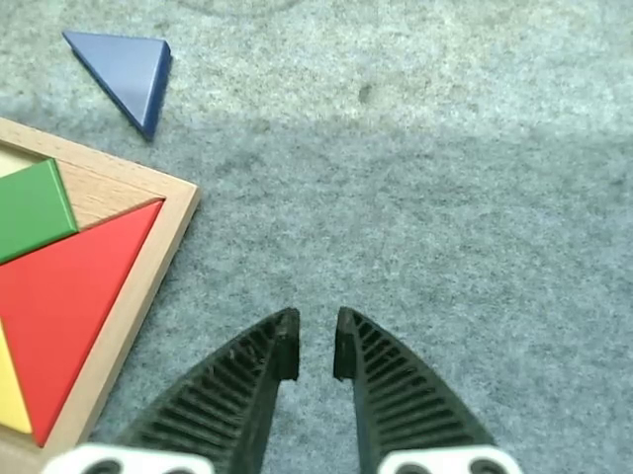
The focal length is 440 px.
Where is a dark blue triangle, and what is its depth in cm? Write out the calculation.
Location: (129, 66)
Edges: (104, 88), (162, 40)
Span in the image = √((162 - 104)² + (88 - 40)²) = 75 px
Real span ≈ 3.3 cm
Distance from the camera = focal length · real span / span in the image = 440 · 3.3 / 75 = 19.4 cm
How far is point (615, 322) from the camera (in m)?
0.176
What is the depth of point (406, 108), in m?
0.204
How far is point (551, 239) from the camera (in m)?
0.186
